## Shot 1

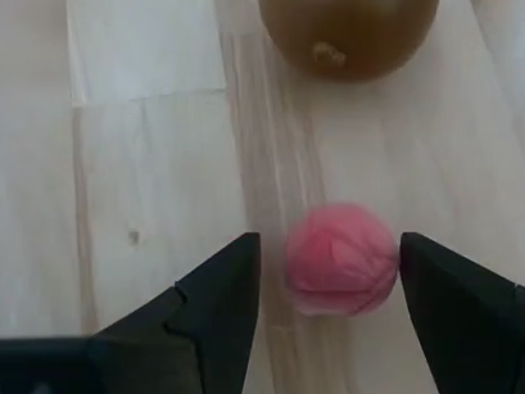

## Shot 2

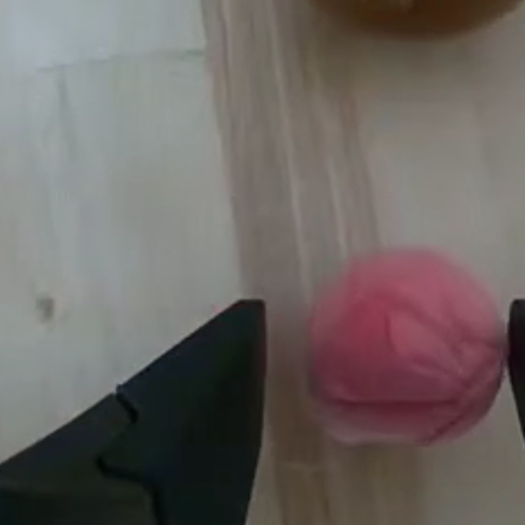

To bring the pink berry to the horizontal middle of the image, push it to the left.
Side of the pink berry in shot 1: right.
